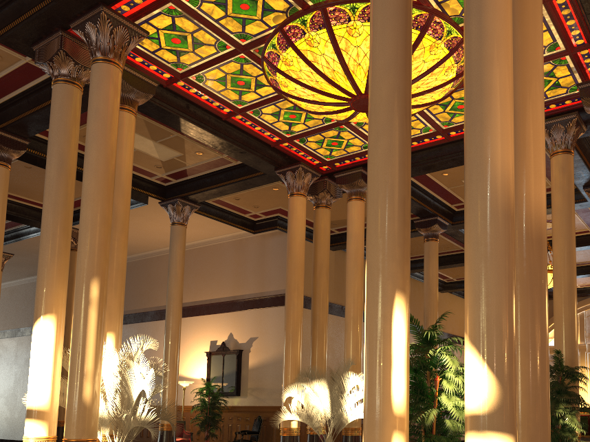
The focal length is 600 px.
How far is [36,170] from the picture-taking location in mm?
13521

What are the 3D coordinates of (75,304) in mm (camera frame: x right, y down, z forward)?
(-2474, 962, 6956)

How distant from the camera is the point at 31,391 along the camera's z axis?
23.4 ft

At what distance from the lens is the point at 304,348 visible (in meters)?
15.9

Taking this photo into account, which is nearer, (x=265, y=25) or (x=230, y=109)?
(x=265, y=25)

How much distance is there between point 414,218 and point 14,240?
11.2m

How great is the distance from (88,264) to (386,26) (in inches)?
163

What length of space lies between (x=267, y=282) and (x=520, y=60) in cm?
1207

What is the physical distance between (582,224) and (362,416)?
360 inches

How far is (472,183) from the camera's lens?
4.25m

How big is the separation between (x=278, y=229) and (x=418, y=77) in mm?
8019

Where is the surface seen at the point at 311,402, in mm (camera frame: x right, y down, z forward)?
(321, 3275, 10537)

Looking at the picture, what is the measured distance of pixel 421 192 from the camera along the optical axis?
13.7 m

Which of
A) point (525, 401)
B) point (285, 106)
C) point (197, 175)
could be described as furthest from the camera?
point (197, 175)

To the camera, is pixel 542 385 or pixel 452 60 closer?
pixel 542 385

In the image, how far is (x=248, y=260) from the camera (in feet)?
56.6

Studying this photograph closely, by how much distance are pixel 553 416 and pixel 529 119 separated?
14.7 feet

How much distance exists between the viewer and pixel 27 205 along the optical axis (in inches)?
615

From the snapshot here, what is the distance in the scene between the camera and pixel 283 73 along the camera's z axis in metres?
8.87

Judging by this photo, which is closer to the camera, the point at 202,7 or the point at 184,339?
the point at 202,7

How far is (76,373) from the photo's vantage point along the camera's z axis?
21.9 feet

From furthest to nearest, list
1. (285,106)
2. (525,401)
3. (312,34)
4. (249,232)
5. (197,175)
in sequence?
(249,232)
(197,175)
(285,106)
(312,34)
(525,401)

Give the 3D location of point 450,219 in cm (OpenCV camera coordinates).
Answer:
(389, -5, 1499)
